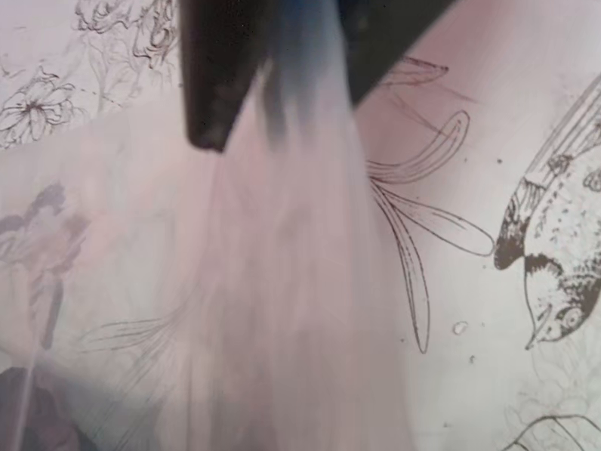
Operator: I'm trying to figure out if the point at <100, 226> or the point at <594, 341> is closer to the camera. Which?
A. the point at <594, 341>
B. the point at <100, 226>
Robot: A
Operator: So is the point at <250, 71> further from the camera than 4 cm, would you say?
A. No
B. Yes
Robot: B
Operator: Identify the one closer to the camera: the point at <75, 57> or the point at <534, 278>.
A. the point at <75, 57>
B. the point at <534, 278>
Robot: B
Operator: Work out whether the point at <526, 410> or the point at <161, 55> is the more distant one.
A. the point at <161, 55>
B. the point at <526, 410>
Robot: A
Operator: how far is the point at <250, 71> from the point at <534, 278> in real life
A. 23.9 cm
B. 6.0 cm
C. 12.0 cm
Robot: C
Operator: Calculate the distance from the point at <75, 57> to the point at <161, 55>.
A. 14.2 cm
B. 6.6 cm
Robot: B
